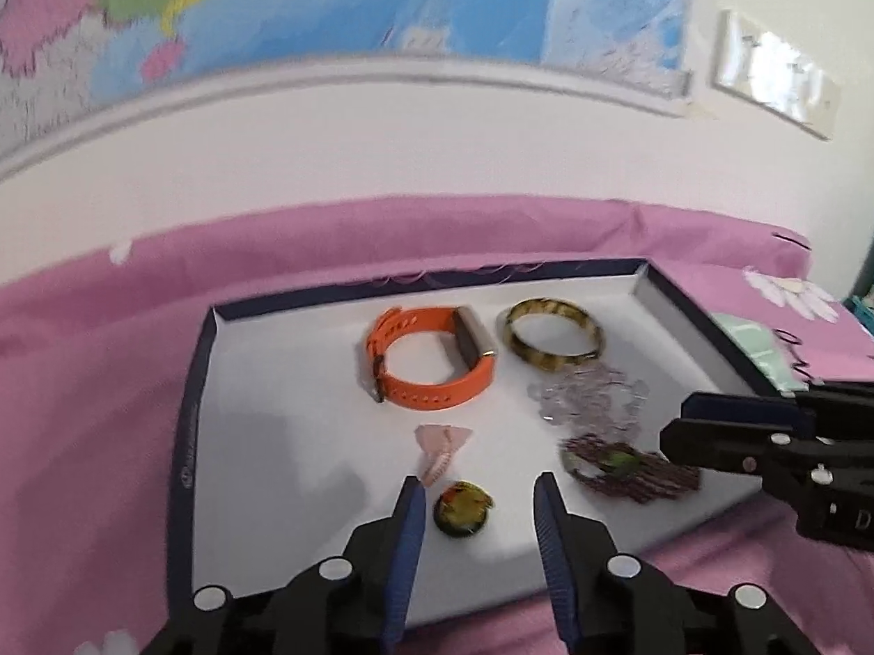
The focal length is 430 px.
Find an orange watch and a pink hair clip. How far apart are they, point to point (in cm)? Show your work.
Orange watch: at (475, 346), depth ~ 21.4 cm
Pink hair clip: at (440, 443), depth ~ 19.0 cm
Difference across the image ~ 4.8 cm
Depth difference = 21.4 - 19.0 = 2.4 cm
Straight-line distance = sqrt(difference across the image**2 + depth difference**2) = sqrt(4.8**2 + 2.4**2) = 5.4 cm
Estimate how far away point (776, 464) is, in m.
0.11
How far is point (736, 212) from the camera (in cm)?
40.8
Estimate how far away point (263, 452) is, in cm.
17.5
